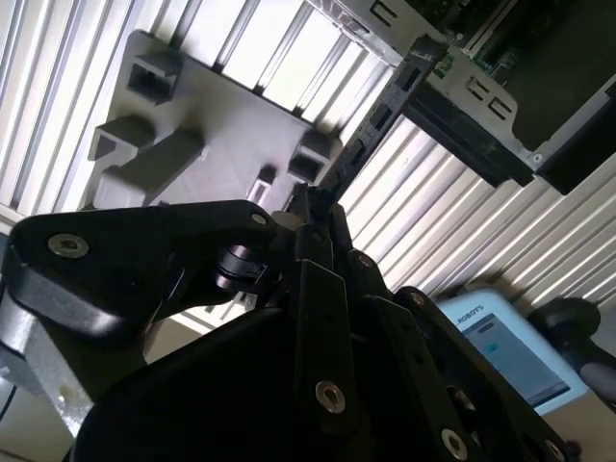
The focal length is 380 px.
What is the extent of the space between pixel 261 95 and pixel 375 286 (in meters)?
0.272

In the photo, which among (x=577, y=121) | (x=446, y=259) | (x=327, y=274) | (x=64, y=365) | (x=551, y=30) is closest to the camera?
(x=64, y=365)

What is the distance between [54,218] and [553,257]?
45.6cm

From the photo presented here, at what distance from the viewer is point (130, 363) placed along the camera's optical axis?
6.7 cm

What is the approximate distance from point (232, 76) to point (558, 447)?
1.098 ft

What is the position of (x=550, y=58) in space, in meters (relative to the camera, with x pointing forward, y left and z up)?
(0.273, -0.176, 0.125)

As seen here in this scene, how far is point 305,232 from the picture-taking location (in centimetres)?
11.9

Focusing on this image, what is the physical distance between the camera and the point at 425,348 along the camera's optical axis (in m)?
0.086

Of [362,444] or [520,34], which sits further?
[520,34]

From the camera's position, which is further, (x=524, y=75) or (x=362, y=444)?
(x=524, y=75)

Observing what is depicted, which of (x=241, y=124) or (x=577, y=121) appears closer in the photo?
(x=577, y=121)

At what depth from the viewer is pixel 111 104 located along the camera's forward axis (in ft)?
1.135

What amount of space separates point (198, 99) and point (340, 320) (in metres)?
0.309

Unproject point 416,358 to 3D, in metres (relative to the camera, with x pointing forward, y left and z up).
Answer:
(0.082, -0.024, -0.028)

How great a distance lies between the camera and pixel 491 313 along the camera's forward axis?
401 mm

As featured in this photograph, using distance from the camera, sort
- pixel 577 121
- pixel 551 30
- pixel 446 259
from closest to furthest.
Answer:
pixel 577 121, pixel 551 30, pixel 446 259

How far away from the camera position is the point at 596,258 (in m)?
0.403

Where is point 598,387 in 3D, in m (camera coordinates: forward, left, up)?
(0.382, -0.295, -0.159)

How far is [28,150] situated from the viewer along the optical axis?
377mm

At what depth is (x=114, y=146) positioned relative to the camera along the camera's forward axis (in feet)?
1.175

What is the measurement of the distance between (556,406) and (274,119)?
0.473 m

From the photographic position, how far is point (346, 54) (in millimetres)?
321

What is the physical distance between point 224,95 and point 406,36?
212mm
